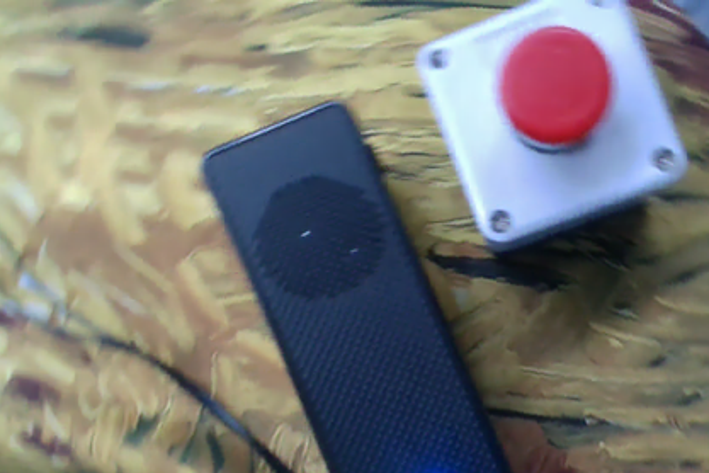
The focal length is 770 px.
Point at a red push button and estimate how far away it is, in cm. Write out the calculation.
Position in the image: (555, 70)
Opposite edges: (515, 127), (595, 47)
Apparent span = √((595 − 515)² + (127 − 47)²) = 113 px
Physical span ≈ 3.2 cm
Distance from the camera = focal length × physical span / apparent span = 770 × 3.2 / 113 = 21.8 cm
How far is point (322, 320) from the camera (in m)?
0.266
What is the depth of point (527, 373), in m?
0.316
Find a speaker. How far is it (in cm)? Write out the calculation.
Position in the image: (378, 371)
Opposite edges: (285, 356), (430, 294)
Apparent span = √((430 − 285)² + (356 − 294)²) = 158 px
Physical span ≈ 5.5 cm
Distance from the camera = focal length × physical span / apparent span = 770 × 5.5 / 158 = 26.8 cm
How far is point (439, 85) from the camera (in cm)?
25.5
